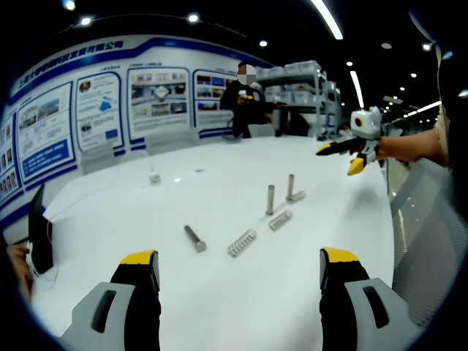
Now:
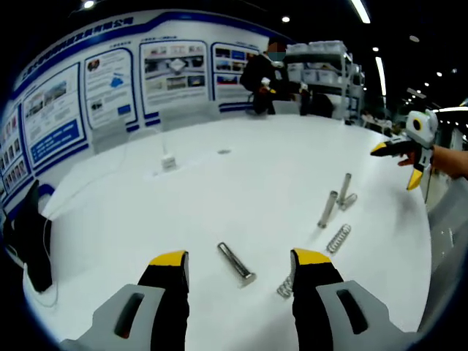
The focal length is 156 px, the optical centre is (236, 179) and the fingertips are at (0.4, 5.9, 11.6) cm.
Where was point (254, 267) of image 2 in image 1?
[209, 240]
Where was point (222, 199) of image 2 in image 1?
[195, 201]
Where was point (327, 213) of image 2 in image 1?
[270, 203]
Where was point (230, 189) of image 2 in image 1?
[202, 195]
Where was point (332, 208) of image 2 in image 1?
[273, 198]
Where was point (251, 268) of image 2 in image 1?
[208, 241]
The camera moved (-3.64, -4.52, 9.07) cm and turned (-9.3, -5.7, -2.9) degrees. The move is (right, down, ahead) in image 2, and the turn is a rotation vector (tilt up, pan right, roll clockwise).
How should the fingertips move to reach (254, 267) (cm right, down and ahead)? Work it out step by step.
Match in image 1: (209, 240)
Lens distortion: too large to triangulate
Depth by eye: about 15.3 cm
Right of the camera: about 2.0 cm
Down from the camera: about 9.8 cm
From the fingertips = (right, down, depth) - fingertips = (2.0, 9.8, 15.3) - (0.4, 5.9, 11.6) = (1.6, 3.9, 3.7) cm
Between the fingers? no
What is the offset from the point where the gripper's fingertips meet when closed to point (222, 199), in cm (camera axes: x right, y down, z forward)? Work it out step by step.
Match in image 1: (195, 201)
Lens distortion: small
Corrected for the turn = (195, 201) rotated by (9.3, 5.7, 2.9) degrees = (211, 174)
Disparity in y = 174 - 199 = -25 px
Pixels from centre = 174 - 179 = -5 px
Depth = (focal length * move down - pixels from centre * move ahead) / disparity = (156 * (-4.52) - (-5) * 9.07) / (-25) = (-705.12 - (-45.35)) / (-25) = -659.77 / (-25) = 26.4 cm
Right of the camera = (x - centre x) * depth / focal length = (222 - 236) * 26.4 / 156 = -2.4 cm
Down from the camera = (y - centre y) * depth / focal length = (199 - 179) * 26.4 / 156 = 3.4 cm
From the fingertips = (right, down, depth) - fingertips = (-2.4, 3.4, 26.4) - (0.4, 5.9, 11.6) = (-2.8, -2.5, 14.8) cm
Between the fingers? no
